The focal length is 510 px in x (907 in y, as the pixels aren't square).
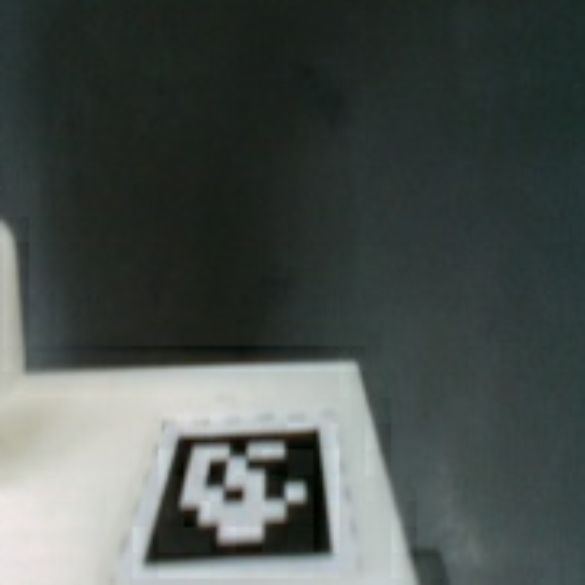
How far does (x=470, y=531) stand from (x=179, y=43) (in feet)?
0.368

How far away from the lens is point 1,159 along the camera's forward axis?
13.1cm

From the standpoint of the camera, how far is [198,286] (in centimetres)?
13.7

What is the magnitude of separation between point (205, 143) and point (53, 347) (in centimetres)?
5.2

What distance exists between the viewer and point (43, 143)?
131 millimetres

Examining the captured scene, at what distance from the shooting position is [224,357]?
14.1 centimetres

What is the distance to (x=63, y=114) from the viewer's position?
0.130 meters

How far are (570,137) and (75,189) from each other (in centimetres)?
12.9

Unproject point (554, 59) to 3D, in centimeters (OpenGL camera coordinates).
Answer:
(6.7, 3.3, -13.2)

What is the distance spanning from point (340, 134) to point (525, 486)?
7.9cm

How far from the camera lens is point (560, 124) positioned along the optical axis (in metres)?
0.134

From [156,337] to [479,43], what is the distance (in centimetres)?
9.5

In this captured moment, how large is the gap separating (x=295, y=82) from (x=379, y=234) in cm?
3.2

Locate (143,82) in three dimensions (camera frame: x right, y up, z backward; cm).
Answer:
(-3.7, 3.0, -13.0)

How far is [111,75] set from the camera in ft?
0.424

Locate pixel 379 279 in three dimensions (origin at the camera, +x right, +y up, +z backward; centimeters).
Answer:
(2.4, 0.2, -13.9)

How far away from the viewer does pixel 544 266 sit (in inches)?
5.49

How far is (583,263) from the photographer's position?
0.140 metres
